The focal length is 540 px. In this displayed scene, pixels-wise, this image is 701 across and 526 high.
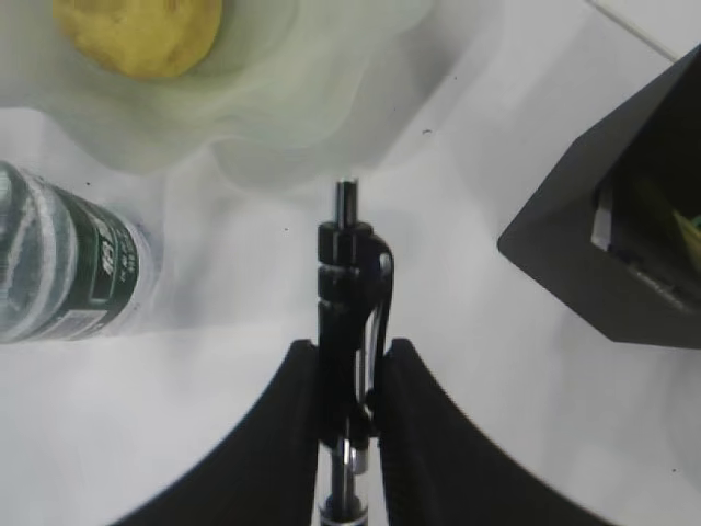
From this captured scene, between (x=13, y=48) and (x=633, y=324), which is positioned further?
(x=13, y=48)

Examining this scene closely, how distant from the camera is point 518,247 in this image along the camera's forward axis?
24.0 cm

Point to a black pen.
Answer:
(348, 297)

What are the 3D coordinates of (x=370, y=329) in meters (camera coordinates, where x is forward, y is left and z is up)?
(0.110, -0.004, -0.018)

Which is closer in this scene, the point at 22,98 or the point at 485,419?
the point at 485,419

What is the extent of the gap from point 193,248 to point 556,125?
191 millimetres

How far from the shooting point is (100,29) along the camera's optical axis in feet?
0.730

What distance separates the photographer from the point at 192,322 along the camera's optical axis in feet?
0.847

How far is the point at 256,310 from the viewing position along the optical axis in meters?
0.259

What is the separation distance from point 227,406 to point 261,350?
30 mm

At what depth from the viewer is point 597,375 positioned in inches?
10.03

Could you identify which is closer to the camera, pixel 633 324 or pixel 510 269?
pixel 633 324

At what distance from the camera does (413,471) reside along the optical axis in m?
0.073

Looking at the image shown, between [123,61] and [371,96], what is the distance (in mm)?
116

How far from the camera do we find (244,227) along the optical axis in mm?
265

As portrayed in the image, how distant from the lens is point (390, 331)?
25.7 centimetres

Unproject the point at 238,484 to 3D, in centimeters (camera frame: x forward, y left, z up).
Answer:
(6.6, 1.4, -3.0)

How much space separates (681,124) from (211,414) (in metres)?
0.232
